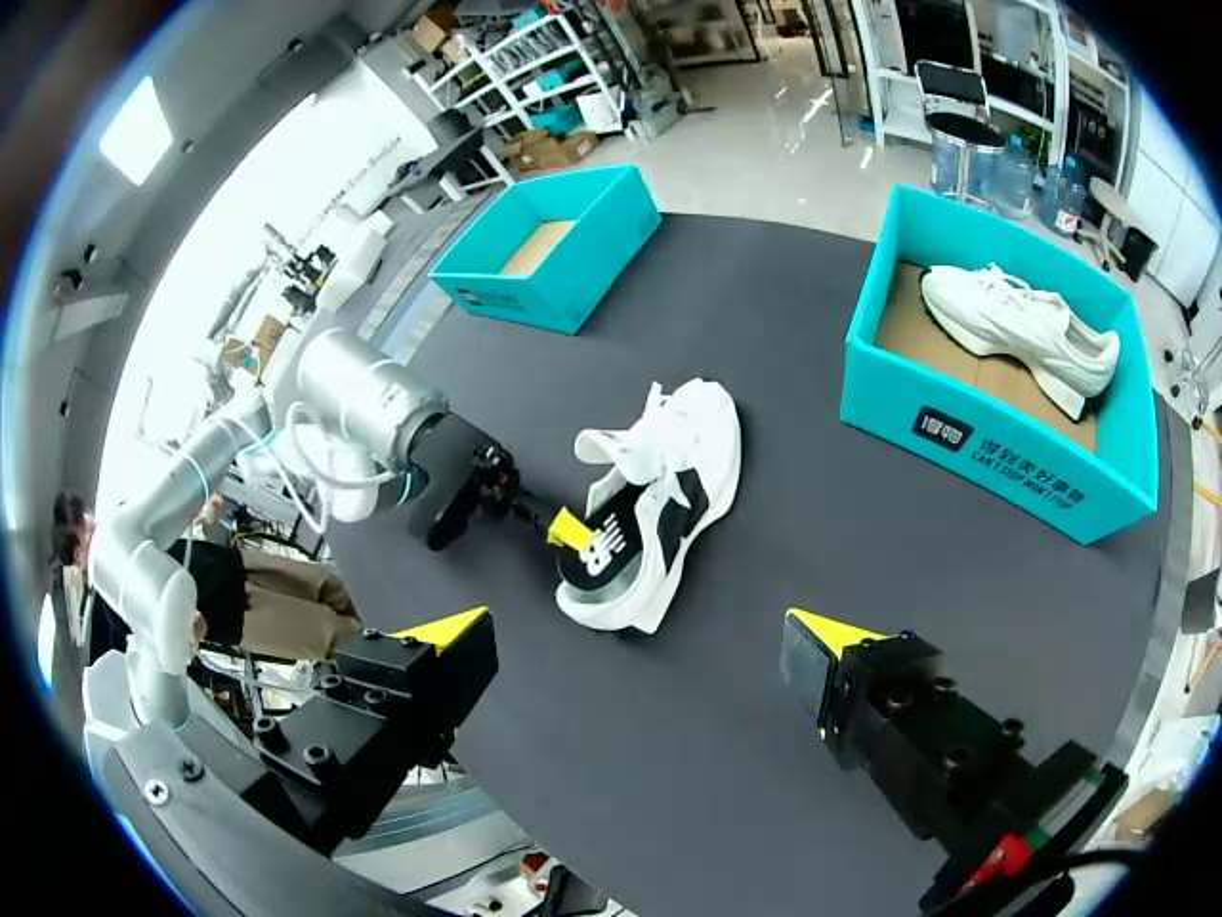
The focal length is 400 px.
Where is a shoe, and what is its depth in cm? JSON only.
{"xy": [669, 486], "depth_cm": 36.6}
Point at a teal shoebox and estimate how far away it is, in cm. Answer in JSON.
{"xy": [520, 253], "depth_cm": 81.2}
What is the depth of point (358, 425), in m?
0.322
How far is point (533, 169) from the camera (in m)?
2.930
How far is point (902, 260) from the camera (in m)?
0.433
